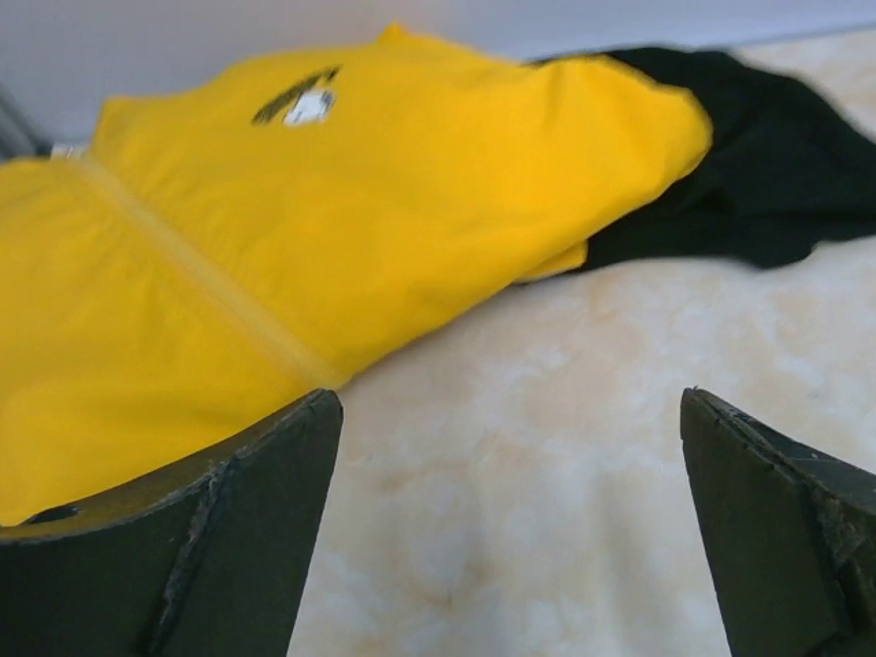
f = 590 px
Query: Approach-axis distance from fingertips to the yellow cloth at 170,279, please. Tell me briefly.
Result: It's 11.8 centimetres.
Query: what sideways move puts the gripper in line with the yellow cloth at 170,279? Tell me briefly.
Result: It comes to 16.2 centimetres left.
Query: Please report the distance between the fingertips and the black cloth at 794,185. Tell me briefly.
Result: About 29.7 centimetres straight-line.
